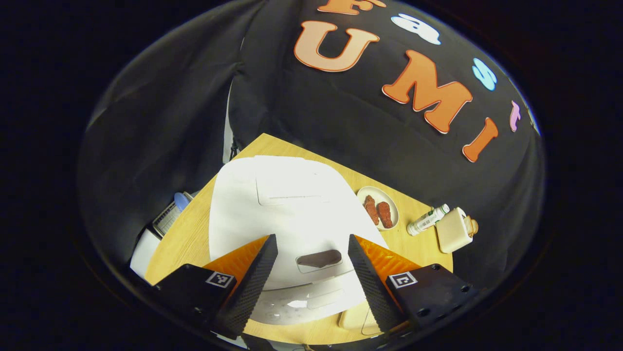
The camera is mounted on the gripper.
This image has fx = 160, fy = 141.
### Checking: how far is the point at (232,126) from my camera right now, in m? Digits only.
0.791

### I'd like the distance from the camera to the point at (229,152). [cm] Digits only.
92.5

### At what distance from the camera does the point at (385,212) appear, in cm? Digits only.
52.6

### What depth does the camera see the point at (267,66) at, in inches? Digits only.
20.1

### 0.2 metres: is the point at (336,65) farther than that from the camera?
yes

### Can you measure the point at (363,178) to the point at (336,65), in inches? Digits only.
22.1

